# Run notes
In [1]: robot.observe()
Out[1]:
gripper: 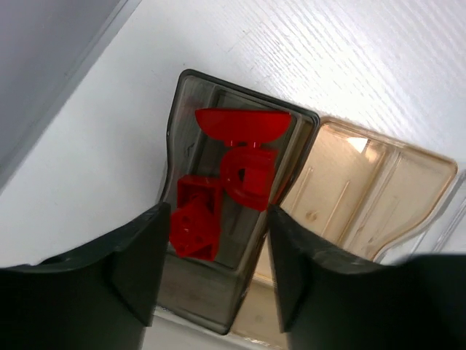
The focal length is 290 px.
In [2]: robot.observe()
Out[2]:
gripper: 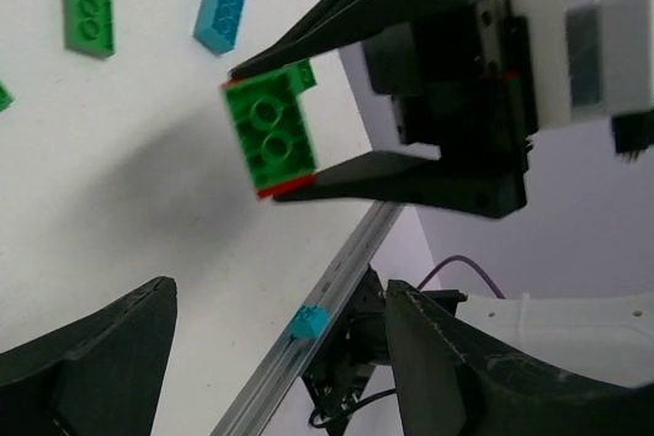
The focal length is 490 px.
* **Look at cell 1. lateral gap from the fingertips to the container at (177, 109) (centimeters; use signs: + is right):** -2.4
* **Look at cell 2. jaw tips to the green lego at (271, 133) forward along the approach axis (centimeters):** 9.1
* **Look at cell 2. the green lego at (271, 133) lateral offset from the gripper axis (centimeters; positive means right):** -0.6
